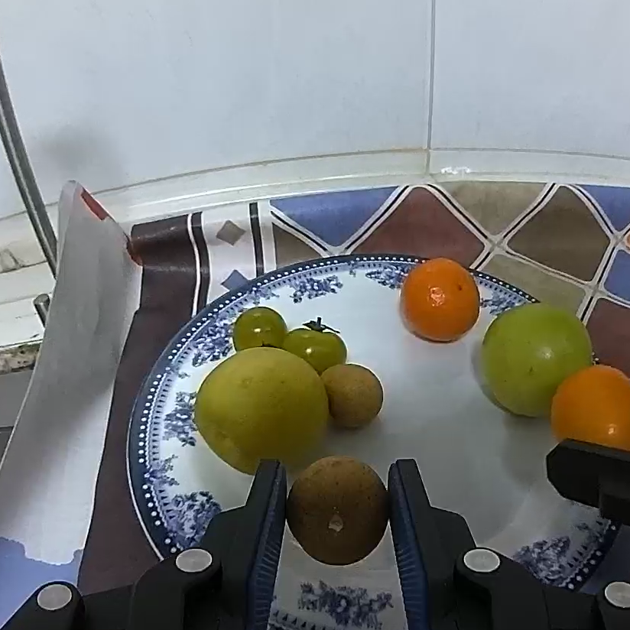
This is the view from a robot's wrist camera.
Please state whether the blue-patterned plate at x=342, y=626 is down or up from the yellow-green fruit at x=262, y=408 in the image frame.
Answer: Down.
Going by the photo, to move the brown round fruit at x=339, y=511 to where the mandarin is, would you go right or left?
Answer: Right.
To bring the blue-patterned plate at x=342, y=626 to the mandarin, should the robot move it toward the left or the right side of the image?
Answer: Right.
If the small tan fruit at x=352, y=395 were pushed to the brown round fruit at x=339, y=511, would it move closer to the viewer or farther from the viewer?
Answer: Closer.
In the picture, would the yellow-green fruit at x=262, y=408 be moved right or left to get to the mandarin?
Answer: Right.
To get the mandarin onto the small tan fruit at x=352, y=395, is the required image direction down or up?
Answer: Down.
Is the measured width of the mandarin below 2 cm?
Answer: No.
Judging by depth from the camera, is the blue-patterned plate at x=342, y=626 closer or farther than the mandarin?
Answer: Closer.
